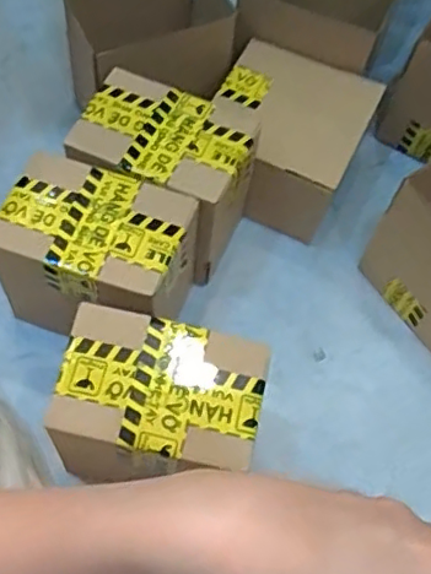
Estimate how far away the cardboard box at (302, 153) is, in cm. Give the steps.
Edges: (319, 62), (250, 219)
Actual size ~ 18.6 cm
Size in the image = sqrt((319 - 250)**2 + (219 - 62)**2) = 171 px
Focal length ~ 680 px
Distance from the camera = focal length * actual size / size in the image = 680 * 18.6 / 171 = 74.0 cm
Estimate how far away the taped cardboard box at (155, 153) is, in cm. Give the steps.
Edges: (232, 100), (195, 283)
Actual size ~ 18.6 cm
Size in the image = sqrt((232 - 195)**2 + (283 - 100)**2) = 187 px
Distance from the camera = focal length * actual size / size in the image = 680 * 18.6 / 187 = 67.6 cm
